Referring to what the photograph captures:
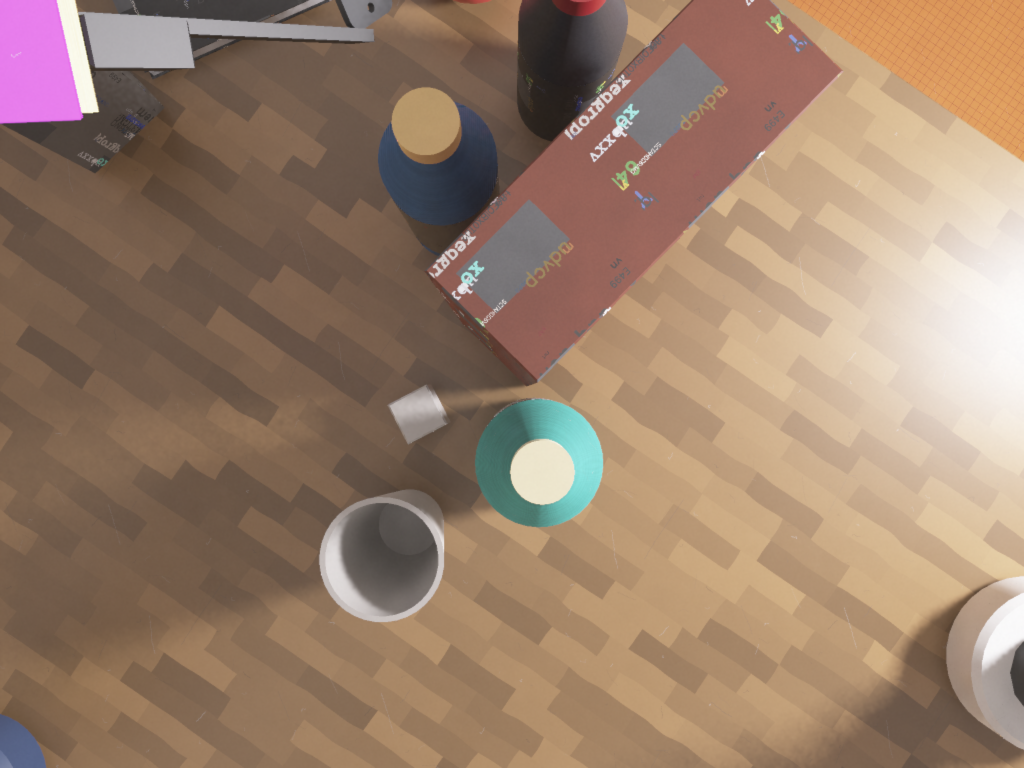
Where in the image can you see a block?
(419,413)

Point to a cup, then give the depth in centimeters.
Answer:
[384, 555], 48.4 centimeters

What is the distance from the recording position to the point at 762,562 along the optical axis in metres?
0.504

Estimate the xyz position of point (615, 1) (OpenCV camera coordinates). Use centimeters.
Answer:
(5.2, -19.3, 38.2)

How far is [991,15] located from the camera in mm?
1125

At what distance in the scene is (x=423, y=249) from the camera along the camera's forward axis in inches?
19.93

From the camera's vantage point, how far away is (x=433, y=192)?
0.368 meters

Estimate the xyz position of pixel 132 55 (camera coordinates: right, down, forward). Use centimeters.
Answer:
(-12.1, -10.5, 24.1)

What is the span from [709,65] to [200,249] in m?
0.360

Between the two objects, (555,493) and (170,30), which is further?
(555,493)

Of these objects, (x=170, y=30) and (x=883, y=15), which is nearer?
(x=170, y=30)

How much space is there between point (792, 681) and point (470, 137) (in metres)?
0.403

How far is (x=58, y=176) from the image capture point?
1.662 feet

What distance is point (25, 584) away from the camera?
19.84 inches

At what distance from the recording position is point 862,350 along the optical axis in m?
0.505

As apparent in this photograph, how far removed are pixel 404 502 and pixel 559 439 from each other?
90 millimetres

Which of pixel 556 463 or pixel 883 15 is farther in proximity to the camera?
pixel 883 15

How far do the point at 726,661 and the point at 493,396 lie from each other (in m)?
0.235

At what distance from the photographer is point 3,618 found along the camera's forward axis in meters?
0.504
